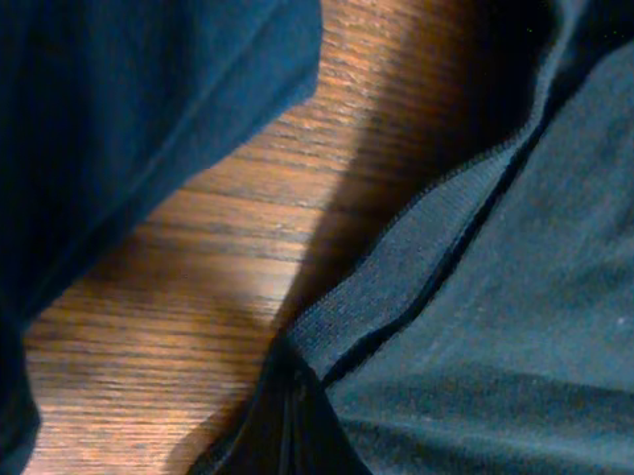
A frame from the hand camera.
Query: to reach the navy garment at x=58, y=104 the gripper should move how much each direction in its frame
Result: 3.4 cm to the left, 6.2 cm up and 0.6 cm back to reach the navy garment at x=58, y=104.
